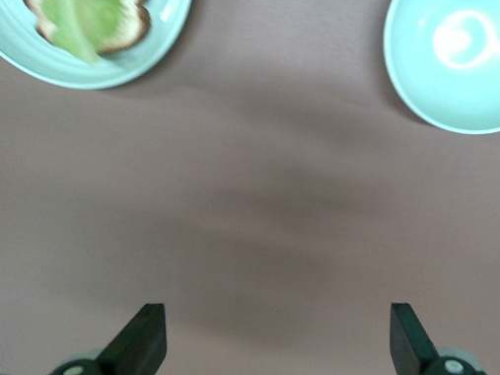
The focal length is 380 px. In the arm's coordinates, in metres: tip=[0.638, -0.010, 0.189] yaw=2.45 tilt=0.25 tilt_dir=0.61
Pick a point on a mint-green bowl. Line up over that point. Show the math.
Mint-green bowl: pixel (487, 34)
Going straight down, the gripper lands at: (305, 166)
Gap right in the picture ≈ 0.145 m
Gap up in the picture ≈ 0.112 m
Picture right, in the arm's axes = (cos(yaw), sin(yaw)) = (cos(2.45), sin(2.45)) = (-0.770, 0.638)
Picture up, in the arm's axes = (-sin(yaw), cos(yaw)) = (-0.638, -0.770)
Move = gap right × picture right + gap up × picture up = 0.145 × (-0.770, 0.638) + 0.112 × (-0.638, -0.770) = (-0.183, 0.006) m
New position = tip + move = (0.638, -0.010) + (-0.183, 0.006) = (0.455, -0.004) m
Length of the move = √((-0.183)² + 0.006²) = 0.183 m
Lined up to begin with (within 0.02 m)? 0.183 ≥ 0.02, so no
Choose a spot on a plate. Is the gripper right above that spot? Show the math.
Plate: pixel (11, 35)
Going straight down, the gripper lands at: (305, 166)
Gap right in the picture ≈ -0.242 m
Gap up in the picture ≈ 0.118 m
Picture right, in the arm's axes = (cos(yaw), sin(yaw)) = (cos(2.45), sin(2.45)) = (-0.770, 0.638)
Picture up, in the arm's axes = (-sin(yaw), cos(yaw)) = (-0.638, -0.770)
Move = gap right × picture right + gap up × picture up = -0.242 × (-0.770, 0.638) + 0.118 × (-0.638, -0.770) = (0.111, -0.245) m
New position = tip + move = (0.638, -0.010) + (0.111, -0.245) = (0.749, -0.255) m
Length of the move = √(0.111² + (-0.245)²) = 0.269 m
Lined up (within 0.02 m)? 0.269 ≥ 0.02, so no
